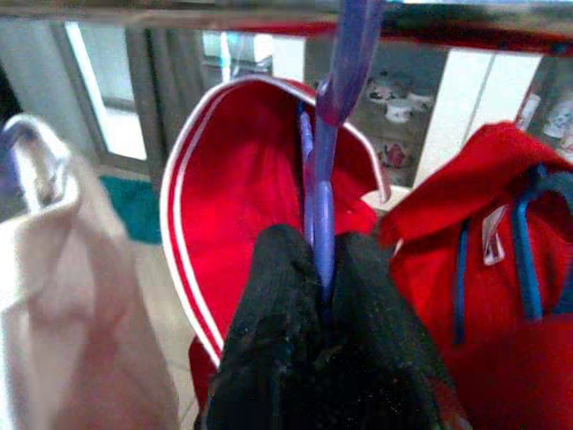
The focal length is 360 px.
Estimate the true distance between the spot at pixel (370, 17) and the spot at pixel (293, 249). Use inches.
Answer:
around 1.8 inches
Give me the depth of the spot at pixel (465, 133). Use inches.
Answer:
around 25.0 inches
How far does the spot at pixel (134, 64) lie from the point of view of this shot (inches)?
Answer:
around 41.4 inches
Please tell me the depth of the spot at pixel (293, 249) as seen from the camera. Use inches.
Answer:
around 3.0 inches
Any idea how far the spot at pixel (465, 133) is from the spot at pixel (406, 128) (inches)?
Answer:
around 4.9 inches
I'd like to know which is nearer the camera: the spot at pixel (149, 115) or the spot at pixel (406, 128).
Answer:
the spot at pixel (406, 128)
The spot at pixel (299, 315) from the spot at pixel (149, 115), distance (inches)?
Answer:
around 46.9 inches
Let me know the depth of the spot at pixel (299, 315). Use inches.
Answer:
around 2.5 inches
